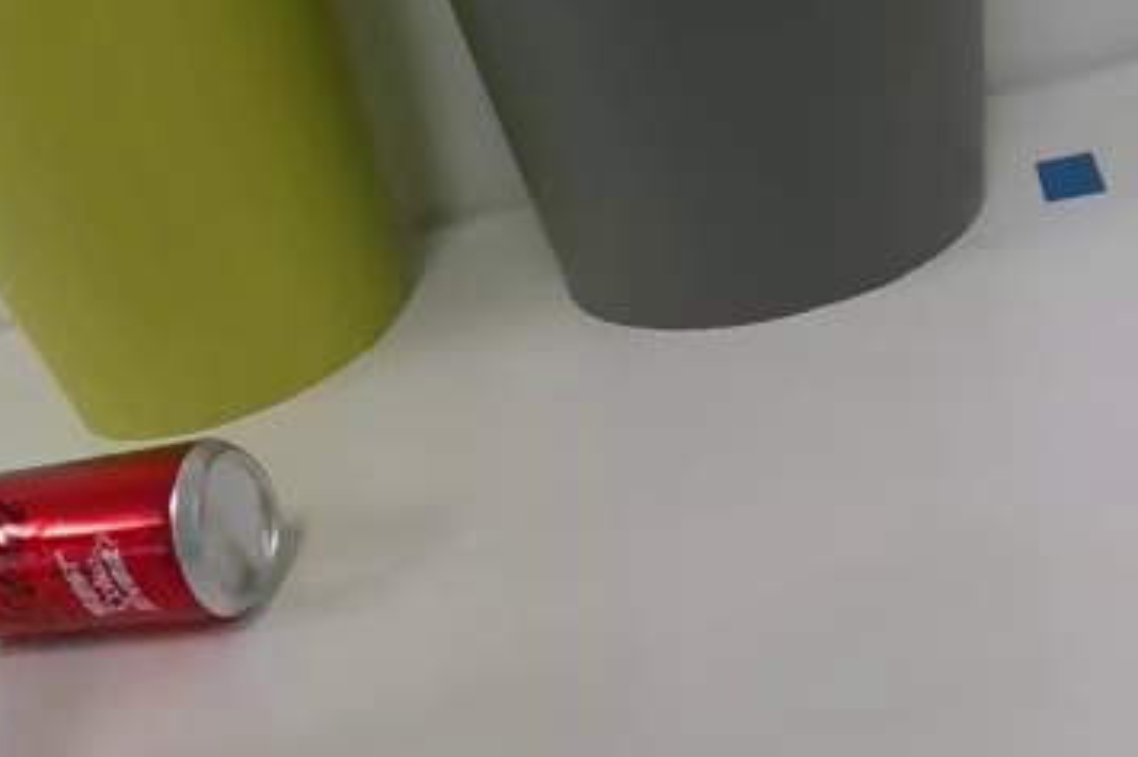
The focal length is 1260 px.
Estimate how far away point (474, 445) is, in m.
0.41
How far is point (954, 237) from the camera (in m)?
0.43
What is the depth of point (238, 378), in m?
0.49
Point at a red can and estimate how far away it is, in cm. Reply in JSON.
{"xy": [193, 528], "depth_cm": 34.4}
